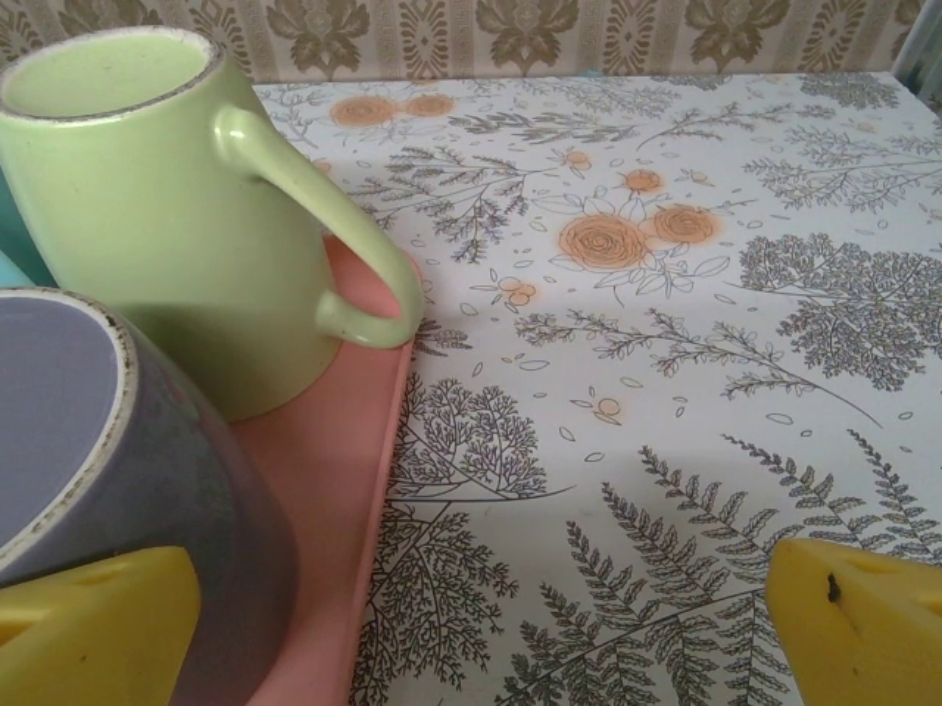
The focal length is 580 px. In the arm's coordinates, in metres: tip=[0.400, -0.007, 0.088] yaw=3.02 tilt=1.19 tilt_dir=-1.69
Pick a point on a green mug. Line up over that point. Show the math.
Green mug: pixel (177, 236)
Where the gripper would land: (488, 683)
Gap right in the picture ≈ -0.077 m
Gap up in the picture ≈ 0.086 m
Picture right, in the arm's axes = (cos(yaw), sin(yaw)) = (cos(3.02), sin(3.02)) = (-0.993, 0.121)
Picture up, in the arm's axes = (-sin(yaw), cos(yaw)) = (-0.121, -0.993)
Move = gap right × picture right + gap up × picture up = -0.077 × (-0.993, 0.121) + 0.086 × (-0.121, -0.993) = (0.066, -0.095) m
Target = tip + move = (0.400, -0.007) + (0.066, -0.095) = (0.466, -0.102) m
Distance to move = √(0.066² + (-0.095)²) = 0.116 m
Lined up before the move (within 0.02 m)? 0.116 ≥ 0.02, so no
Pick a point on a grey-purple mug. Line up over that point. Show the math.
Grey-purple mug: pixel (89, 441)
Where the gripper would land: (488, 683)
Gap right in the picture ≈ -0.063 m
Gap up in the picture ≈ 0.015 m
Picture right, in the arm's axes = (cos(yaw), sin(yaw)) = (cos(3.02), sin(3.02)) = (-0.993, 0.121)
Picture up, in the arm's axes = (-sin(yaw), cos(yaw)) = (-0.121, -0.993)
Move = gap right × picture right + gap up × picture up = -0.063 × (-0.993, 0.121) + 0.015 × (-0.121, -0.993) = (0.061, -0.023) m
Target = tip + move = (0.400, -0.007) + (0.061, -0.023) = (0.461, -0.030) m
Distance to move = √(0.061² + (-0.023)²) = 0.065 m
Lined up before the move (within 0.02 m)? 0.065 ≥ 0.02, so no
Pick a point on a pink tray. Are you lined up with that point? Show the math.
Pink tray: pixel (345, 486)
Where the gripper would land: (488, 683)
Gap right in the picture ≈ -0.043 m
Gap up in the picture ≈ 0.055 m
Picture right, in the arm's axes = (cos(yaw), sin(yaw)) = (cos(3.02), sin(3.02)) = (-0.993, 0.121)
Picture up, in the arm's axes = (-sin(yaw), cos(yaw)) = (-0.121, -0.993)
Move = gap right × picture right + gap up × picture up = -0.043 × (-0.993, 0.121) + 0.055 × (-0.121, -0.993) = (0.036, -0.060) m
Target = tip + move = (0.400, -0.007) + (0.036, -0.060) = (0.436, -0.067) m
Distance to move = √(0.036² + (-0.060)²) = 0.070 m
Lined up (within 0.02 m)? 0.070 ≥ 0.02, so no
